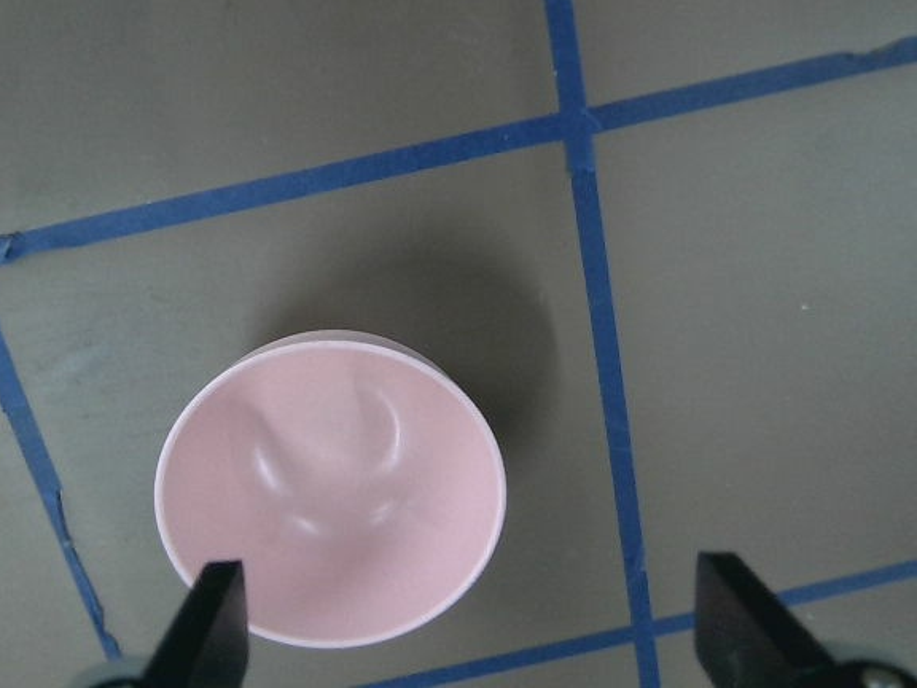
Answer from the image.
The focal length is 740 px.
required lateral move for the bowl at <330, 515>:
left
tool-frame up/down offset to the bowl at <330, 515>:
down: 0.043 m
